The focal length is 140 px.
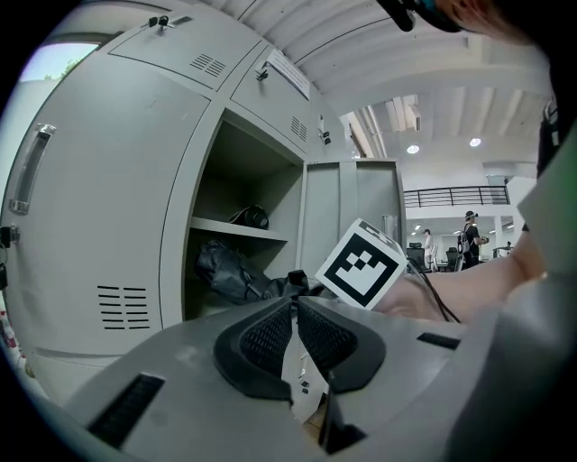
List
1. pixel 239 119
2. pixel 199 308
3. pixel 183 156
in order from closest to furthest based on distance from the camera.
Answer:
pixel 183 156
pixel 239 119
pixel 199 308

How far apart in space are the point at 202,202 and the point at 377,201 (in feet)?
2.057

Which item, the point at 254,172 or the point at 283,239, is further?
the point at 254,172

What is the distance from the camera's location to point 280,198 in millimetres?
448

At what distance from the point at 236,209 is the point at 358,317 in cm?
65.4

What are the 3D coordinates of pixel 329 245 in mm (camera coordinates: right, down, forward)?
(95, 37, 320)

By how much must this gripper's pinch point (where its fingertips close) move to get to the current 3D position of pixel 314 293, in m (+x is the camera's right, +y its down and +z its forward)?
(0.031, 0.049, 0.096)

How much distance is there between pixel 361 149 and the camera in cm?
436.1

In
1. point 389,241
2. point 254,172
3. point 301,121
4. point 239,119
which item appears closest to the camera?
point 389,241

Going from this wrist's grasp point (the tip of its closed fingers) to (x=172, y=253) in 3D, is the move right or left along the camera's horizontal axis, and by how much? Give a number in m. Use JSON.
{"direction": "left", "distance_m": 0.166}

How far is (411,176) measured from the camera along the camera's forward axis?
4.640m

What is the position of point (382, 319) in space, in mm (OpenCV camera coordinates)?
(53, 51, 61)

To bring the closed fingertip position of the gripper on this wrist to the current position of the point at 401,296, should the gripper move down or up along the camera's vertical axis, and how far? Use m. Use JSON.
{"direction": "down", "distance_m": 0.022}

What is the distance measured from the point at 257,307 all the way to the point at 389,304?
0.143 meters

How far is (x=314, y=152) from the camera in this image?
40.5 centimetres

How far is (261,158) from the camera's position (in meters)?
0.367

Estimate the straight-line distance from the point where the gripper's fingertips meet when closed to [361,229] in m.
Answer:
0.081

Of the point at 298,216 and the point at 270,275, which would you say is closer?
the point at 298,216

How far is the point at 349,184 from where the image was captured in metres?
0.316

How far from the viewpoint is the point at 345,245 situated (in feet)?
0.404

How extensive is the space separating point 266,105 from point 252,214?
1.014 feet

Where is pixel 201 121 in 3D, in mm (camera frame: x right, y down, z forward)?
(-146, -180, 165)

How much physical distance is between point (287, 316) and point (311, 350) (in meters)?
0.034

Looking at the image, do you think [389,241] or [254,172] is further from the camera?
[254,172]

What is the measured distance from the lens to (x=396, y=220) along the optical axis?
274mm

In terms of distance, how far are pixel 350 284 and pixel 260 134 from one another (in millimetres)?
330

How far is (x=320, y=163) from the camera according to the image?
35.0cm
